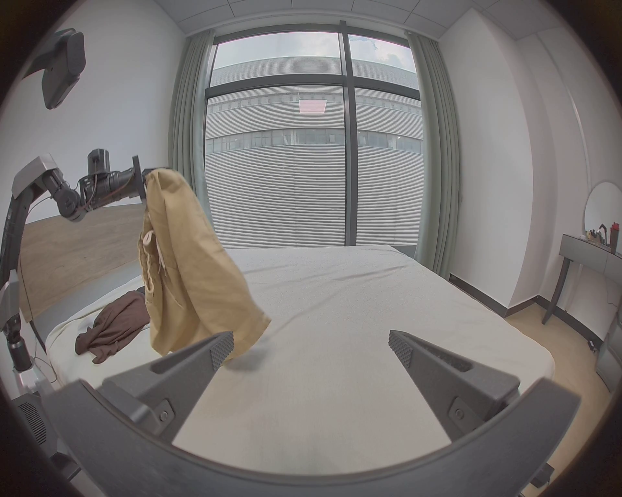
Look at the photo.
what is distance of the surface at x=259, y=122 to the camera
1301mm

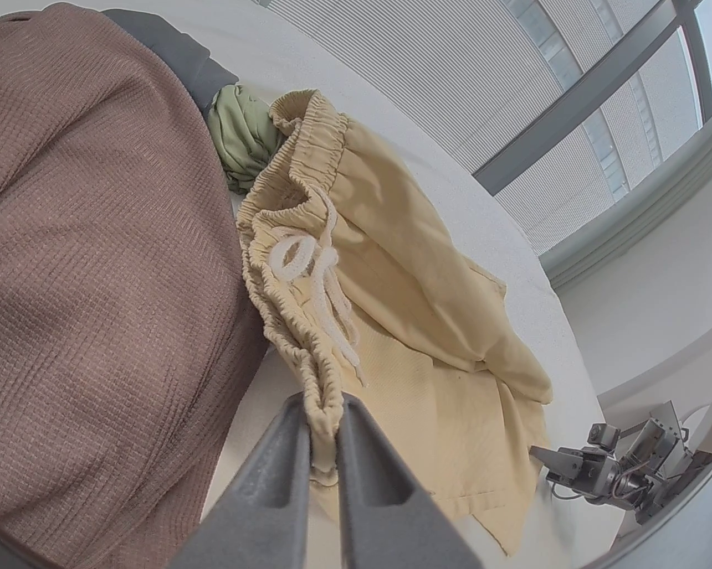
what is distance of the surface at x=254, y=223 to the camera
145mm

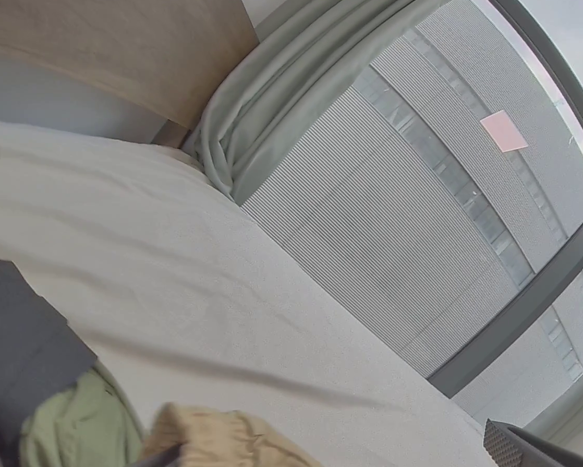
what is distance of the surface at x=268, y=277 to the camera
696mm

